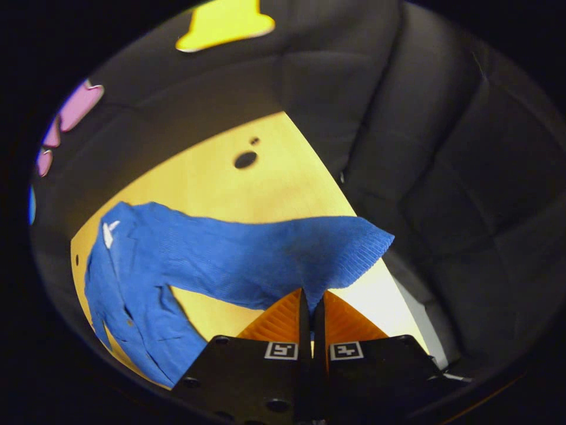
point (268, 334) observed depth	7.7cm
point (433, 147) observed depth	36.8cm
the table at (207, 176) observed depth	38.3cm
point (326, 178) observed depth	33.1cm
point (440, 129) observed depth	31.4cm
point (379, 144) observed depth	50.7cm
